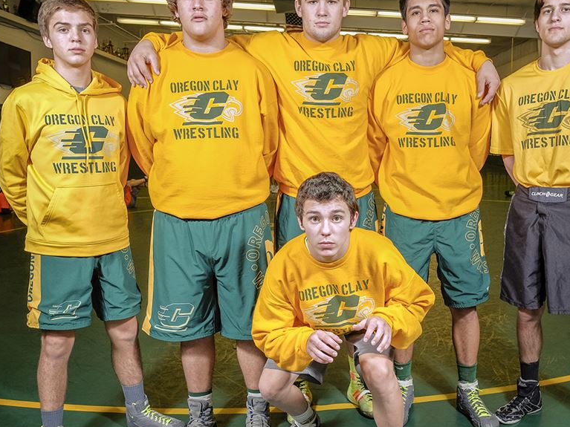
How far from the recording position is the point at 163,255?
2.72 metres

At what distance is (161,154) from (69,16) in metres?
0.74

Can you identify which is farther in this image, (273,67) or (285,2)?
(285,2)

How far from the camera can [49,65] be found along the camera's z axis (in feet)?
8.95

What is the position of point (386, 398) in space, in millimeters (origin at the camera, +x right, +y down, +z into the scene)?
(428, 784, 2243)

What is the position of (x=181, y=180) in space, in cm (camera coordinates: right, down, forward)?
(-49, -16, 266)

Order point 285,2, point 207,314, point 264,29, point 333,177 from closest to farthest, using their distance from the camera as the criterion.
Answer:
point 333,177, point 207,314, point 285,2, point 264,29

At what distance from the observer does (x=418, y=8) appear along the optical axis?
280 centimetres

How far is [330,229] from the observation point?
2.26m

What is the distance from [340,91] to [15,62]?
14.3 m

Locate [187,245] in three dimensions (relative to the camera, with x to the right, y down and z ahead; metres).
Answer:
(-0.47, 0.16, 2.69)

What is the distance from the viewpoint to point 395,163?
9.51 ft

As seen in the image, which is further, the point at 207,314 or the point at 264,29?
the point at 264,29

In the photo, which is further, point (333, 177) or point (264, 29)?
point (264, 29)

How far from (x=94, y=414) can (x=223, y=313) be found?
110 centimetres

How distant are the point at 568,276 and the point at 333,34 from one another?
1.71m

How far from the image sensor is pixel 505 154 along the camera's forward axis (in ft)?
9.27

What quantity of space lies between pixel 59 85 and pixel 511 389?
3036 millimetres

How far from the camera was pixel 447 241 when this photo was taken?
283 cm

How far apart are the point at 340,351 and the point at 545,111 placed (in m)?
2.24

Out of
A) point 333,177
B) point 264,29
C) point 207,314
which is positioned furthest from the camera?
point 264,29

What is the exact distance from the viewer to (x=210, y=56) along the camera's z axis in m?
2.71

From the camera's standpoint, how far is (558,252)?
256 centimetres
